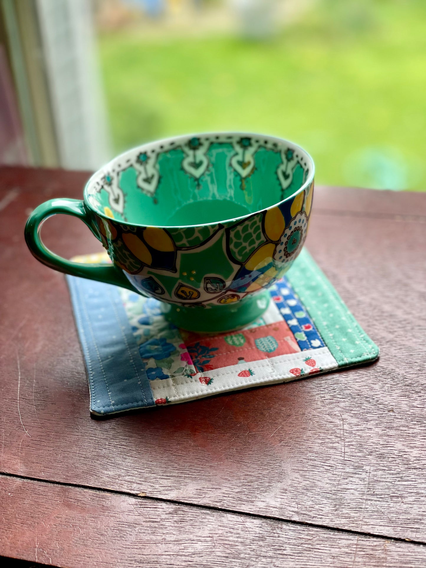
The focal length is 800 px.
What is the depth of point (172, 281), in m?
0.36
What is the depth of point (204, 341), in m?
0.39
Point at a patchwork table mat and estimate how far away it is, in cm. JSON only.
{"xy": [209, 361], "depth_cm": 37.6}
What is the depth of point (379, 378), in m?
0.36
